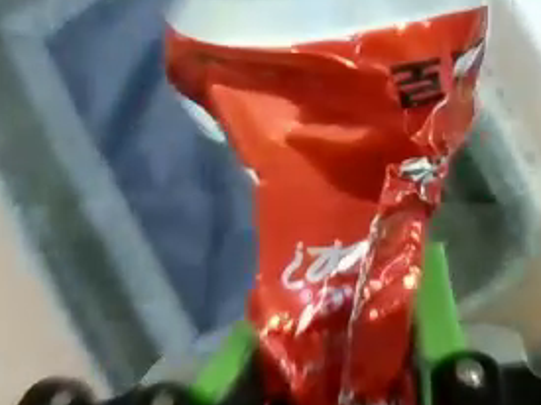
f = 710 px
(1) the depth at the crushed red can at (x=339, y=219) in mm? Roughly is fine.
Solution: 115 mm
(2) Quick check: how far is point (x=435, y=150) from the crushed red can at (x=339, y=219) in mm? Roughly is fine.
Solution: 19 mm
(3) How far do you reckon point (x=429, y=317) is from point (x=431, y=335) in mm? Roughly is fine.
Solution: 6 mm
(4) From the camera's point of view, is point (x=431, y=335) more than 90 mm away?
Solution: Yep
